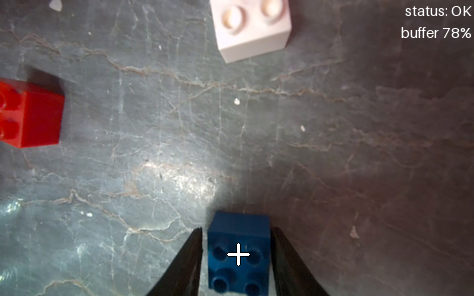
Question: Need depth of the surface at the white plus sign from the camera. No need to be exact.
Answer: Around 8 cm.

